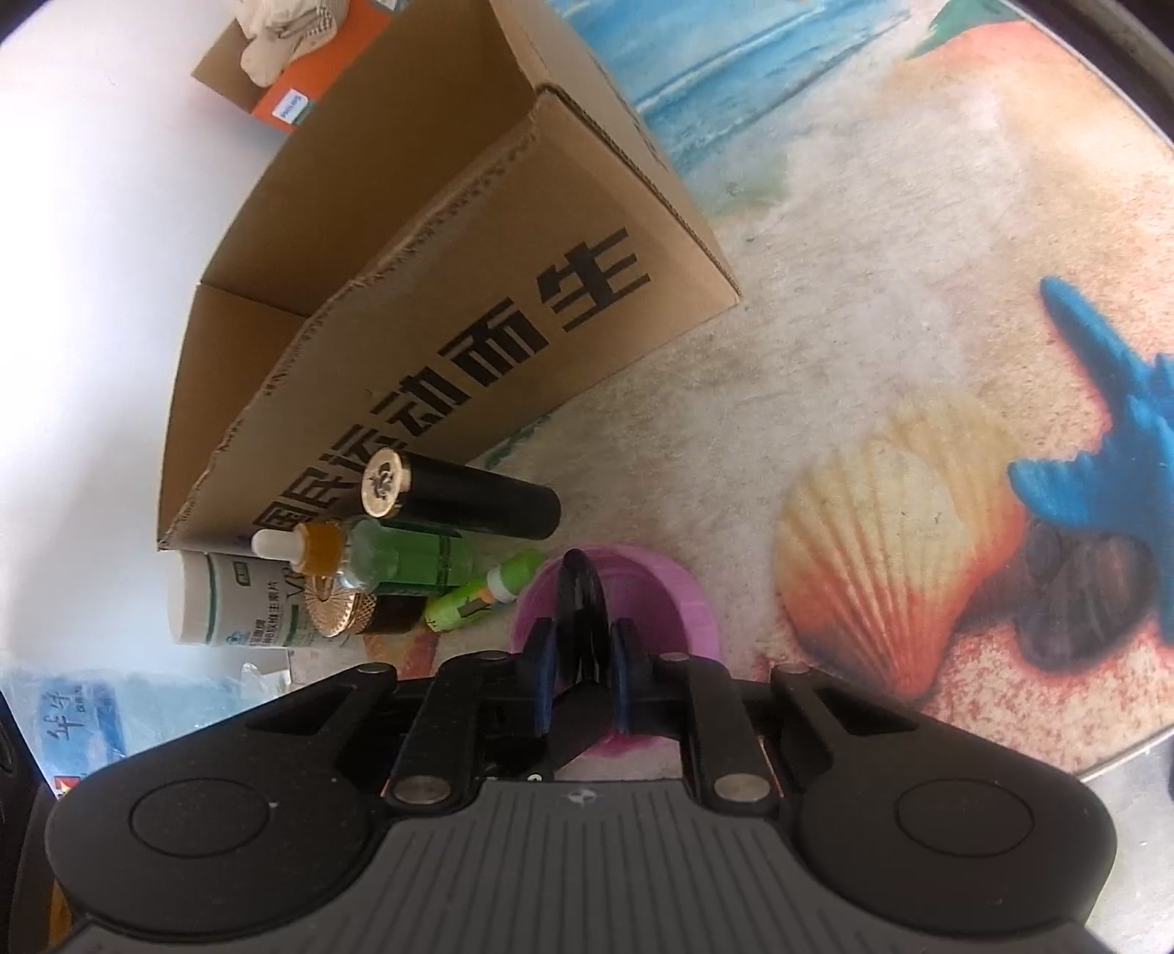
Is the cardboard box at (425, 276) down or up from the black cylinder as it appears in the image? Return JSON.
Answer:
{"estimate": "up"}
If the gripper fingers can only open to 5 centimeters, is the black cylinder too wide to fit between them? Return JSON.
Answer:
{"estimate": false}
Picture the camera frozen in place: which way must the black cylinder move to reach the horizontal centre of the image? Return JSON.
Answer:
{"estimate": "right"}
